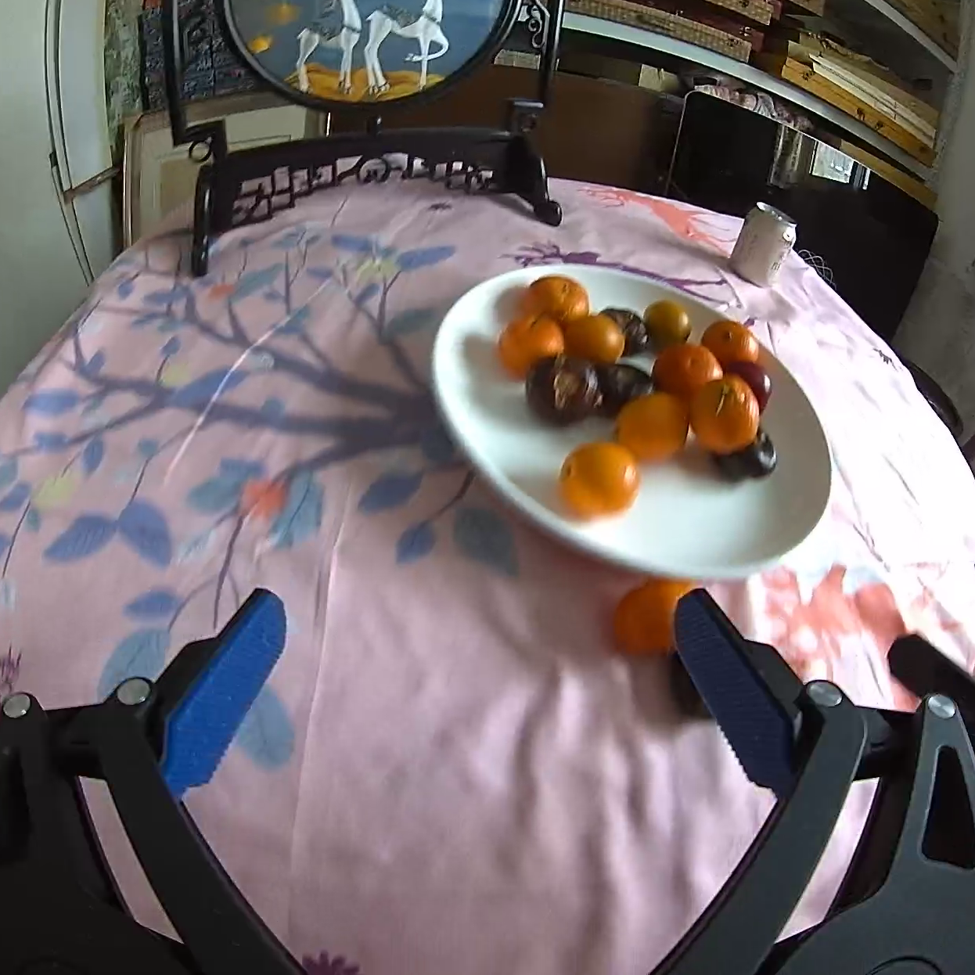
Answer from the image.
Test: the dark wrinkled fruit at column 562, row 386 width greater than 70 mm? (yes/no) no
Between the white plate at column 692, row 524 and the dark wrinkled fruit at column 562, row 386, how far is it? [mm] about 100 mm
